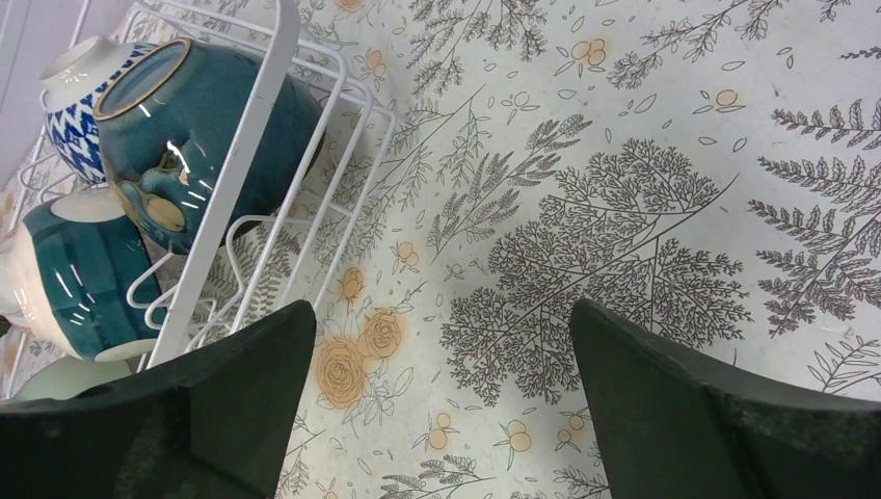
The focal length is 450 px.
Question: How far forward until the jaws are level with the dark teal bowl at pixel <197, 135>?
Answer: 9.1 cm.

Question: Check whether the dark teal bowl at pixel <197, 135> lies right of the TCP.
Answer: No.

